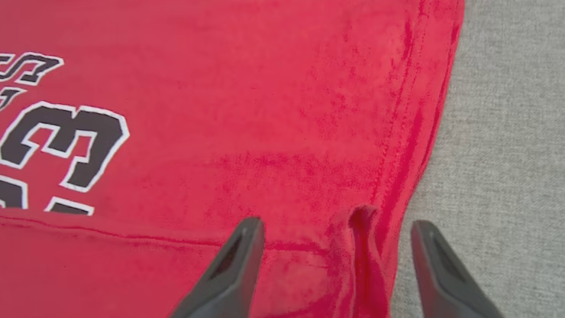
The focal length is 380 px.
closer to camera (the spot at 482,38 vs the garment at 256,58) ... spot at 482,38
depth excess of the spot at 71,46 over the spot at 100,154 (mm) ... 57
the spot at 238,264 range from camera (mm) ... 87
